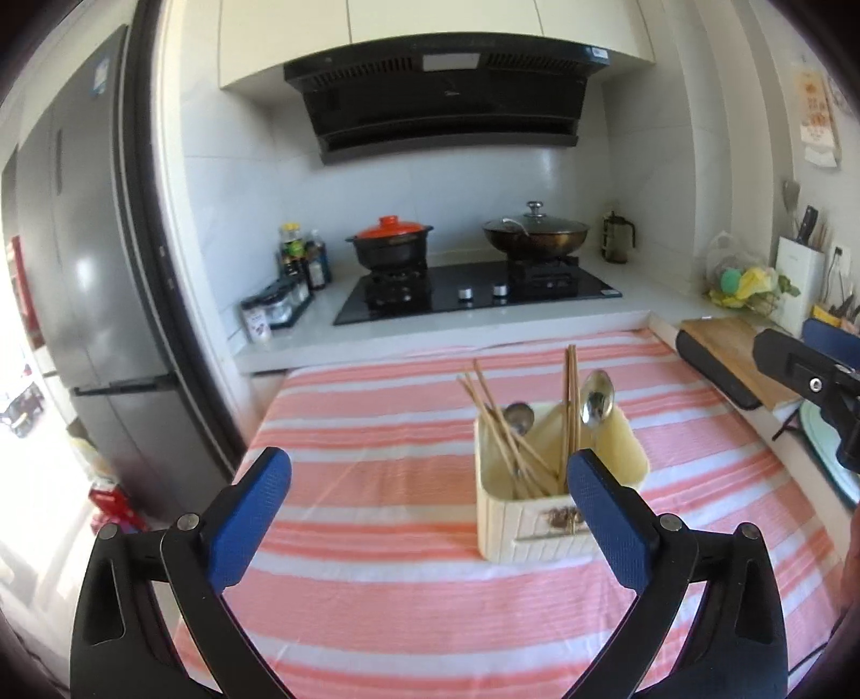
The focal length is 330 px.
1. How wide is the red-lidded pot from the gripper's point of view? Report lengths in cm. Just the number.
20.3
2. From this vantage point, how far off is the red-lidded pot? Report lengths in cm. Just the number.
84.1
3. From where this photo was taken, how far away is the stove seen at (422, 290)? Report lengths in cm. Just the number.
89.7
